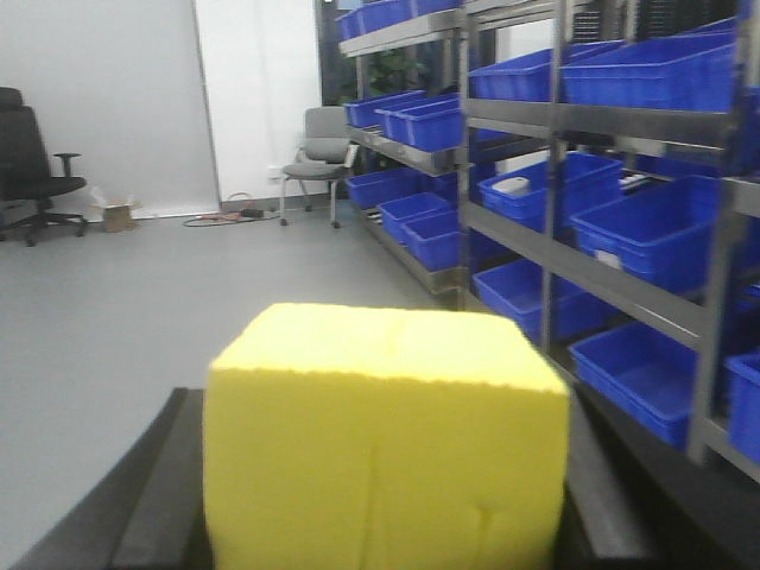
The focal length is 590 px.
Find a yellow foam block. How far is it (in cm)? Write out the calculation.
Location: (382, 439)
Edge pixels: (203, 436), (568, 436)
Size in the image = 568 - 203 = 365 px
True size ~ 4.9 cm
Depth = focal length * true size / size in the image = 590 * 4.9 / 365 = 7.9 cm
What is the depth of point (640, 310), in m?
1.459
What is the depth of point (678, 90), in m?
1.250
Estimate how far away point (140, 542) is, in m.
0.072
